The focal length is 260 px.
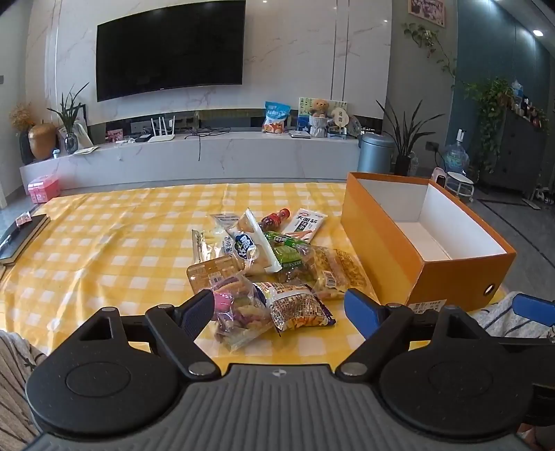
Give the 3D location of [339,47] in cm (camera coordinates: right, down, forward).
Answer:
(44.9, -139.4, 154.9)

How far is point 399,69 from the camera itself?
1.66 meters

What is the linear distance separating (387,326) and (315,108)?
6.302 feet

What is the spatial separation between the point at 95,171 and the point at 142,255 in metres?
1.72

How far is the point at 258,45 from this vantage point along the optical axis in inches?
58.84

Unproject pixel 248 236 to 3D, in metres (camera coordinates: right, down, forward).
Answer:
(-0.044, 0.006, 0.358)

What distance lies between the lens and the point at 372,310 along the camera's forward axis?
0.349 feet

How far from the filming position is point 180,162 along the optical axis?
5.467 ft

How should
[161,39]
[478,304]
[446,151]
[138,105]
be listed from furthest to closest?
[446,151] → [138,105] → [161,39] → [478,304]

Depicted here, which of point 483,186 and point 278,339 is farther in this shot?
point 483,186

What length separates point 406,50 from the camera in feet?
5.13

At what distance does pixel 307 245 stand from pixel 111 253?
35.9 centimetres

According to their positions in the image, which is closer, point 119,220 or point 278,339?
point 278,339

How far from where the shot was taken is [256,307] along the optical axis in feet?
0.92

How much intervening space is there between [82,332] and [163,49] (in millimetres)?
1961

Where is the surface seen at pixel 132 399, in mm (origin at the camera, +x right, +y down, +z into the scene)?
(-34, 38, 43)

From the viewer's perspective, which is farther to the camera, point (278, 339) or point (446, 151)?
point (446, 151)

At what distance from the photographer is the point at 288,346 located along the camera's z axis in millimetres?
284

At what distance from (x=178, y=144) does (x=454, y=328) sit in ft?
5.97

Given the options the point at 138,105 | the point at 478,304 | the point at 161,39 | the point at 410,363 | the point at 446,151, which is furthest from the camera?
the point at 446,151

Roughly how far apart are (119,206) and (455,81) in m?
2.66

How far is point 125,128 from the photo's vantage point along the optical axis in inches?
66.42

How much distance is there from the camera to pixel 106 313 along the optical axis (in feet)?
0.27
